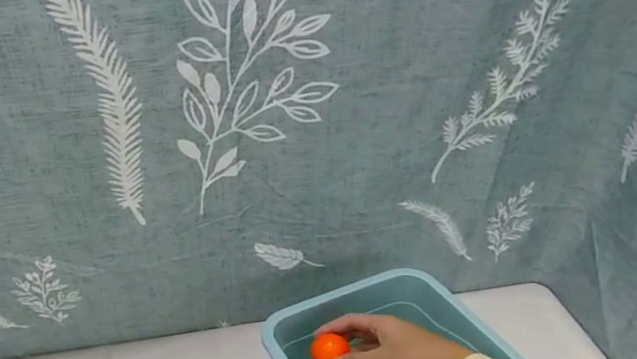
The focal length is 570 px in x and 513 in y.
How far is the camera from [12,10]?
46.6 cm

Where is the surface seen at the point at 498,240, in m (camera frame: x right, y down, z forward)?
(0.260, 0.100, 0.847)

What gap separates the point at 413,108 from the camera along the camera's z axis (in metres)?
0.658

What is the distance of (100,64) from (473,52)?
382 mm

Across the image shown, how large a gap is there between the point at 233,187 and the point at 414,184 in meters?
0.232

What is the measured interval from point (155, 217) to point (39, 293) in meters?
0.185

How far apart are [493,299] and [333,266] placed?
0.312 m

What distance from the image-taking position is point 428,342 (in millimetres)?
553

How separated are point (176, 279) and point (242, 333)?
18.8cm

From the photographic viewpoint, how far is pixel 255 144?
633mm

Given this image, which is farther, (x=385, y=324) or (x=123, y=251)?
(x=123, y=251)

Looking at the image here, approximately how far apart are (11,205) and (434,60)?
1.563ft

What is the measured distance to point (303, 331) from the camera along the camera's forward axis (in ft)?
2.165

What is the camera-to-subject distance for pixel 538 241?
0.884 metres

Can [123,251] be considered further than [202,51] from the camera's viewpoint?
Yes

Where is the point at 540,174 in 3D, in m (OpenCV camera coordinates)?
(0.296, -0.006, 0.793)

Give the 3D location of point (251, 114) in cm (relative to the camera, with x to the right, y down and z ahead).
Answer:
(-7.2, -7.7, 61.3)

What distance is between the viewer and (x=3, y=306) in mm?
657

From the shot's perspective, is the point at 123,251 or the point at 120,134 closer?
the point at 120,134

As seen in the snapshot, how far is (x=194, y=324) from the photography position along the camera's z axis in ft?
2.659

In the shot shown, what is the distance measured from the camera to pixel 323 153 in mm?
663
